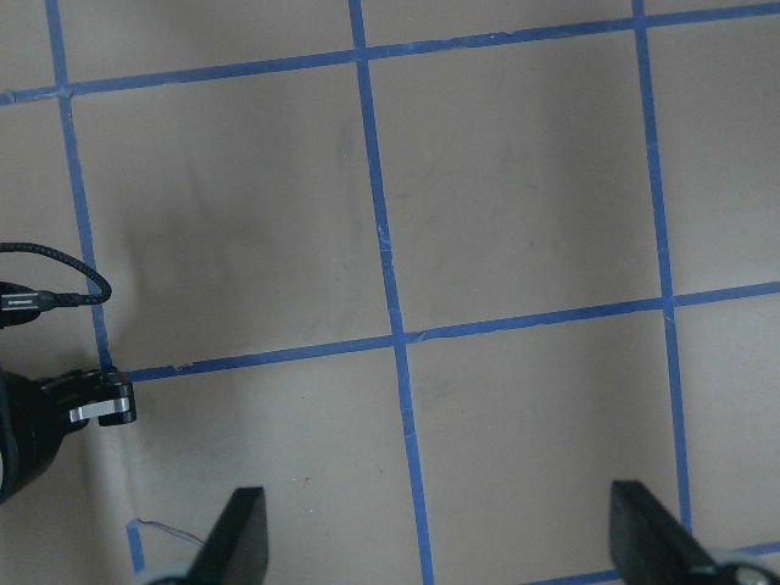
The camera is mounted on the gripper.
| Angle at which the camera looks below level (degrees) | 85 |
